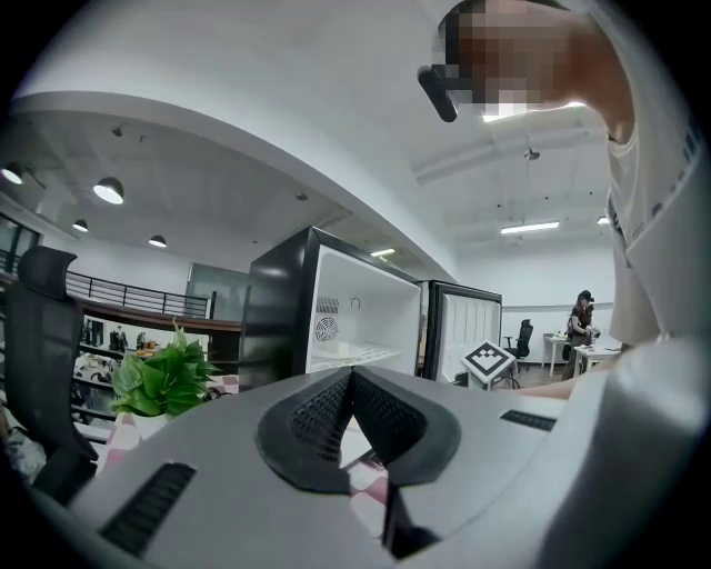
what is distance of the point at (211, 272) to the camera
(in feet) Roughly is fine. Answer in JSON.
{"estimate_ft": 13}

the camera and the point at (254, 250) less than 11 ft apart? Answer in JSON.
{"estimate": false}

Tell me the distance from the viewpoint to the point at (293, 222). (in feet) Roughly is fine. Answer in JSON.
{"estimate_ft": 12}

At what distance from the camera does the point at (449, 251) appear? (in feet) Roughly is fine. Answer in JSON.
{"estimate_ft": 13}

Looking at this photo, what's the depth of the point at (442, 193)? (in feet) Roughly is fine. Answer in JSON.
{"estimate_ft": 9}

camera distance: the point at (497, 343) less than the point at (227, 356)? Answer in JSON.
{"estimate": true}

